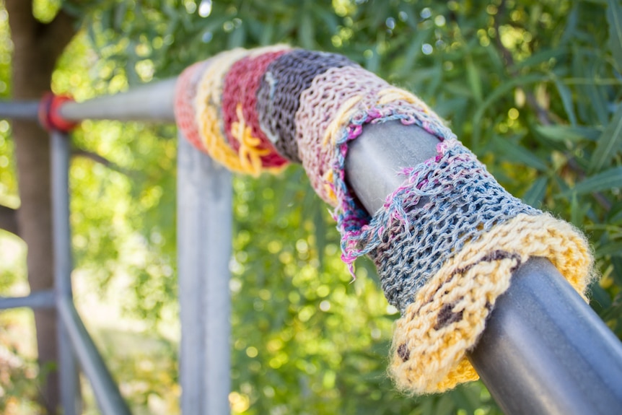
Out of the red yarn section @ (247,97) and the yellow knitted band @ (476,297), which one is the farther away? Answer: The red yarn section.
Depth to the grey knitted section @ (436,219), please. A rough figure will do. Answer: 12 inches.
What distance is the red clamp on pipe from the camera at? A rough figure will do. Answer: 42 inches.
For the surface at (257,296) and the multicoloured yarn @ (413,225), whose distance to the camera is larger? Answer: The surface at (257,296).
